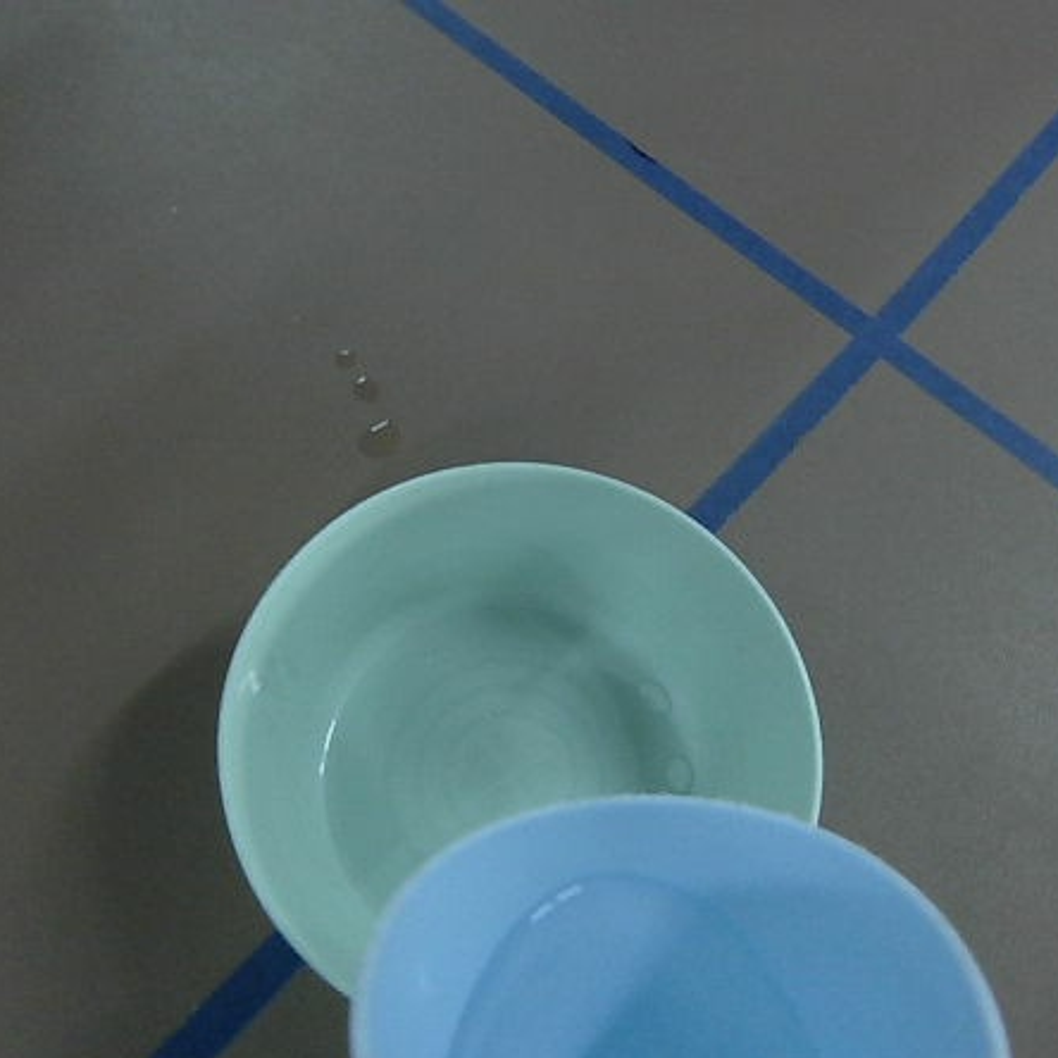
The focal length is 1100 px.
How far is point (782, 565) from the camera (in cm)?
29.1
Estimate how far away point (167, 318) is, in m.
0.300
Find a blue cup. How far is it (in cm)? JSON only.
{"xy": [639, 966], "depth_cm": 15.6}
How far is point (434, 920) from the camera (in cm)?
14.0
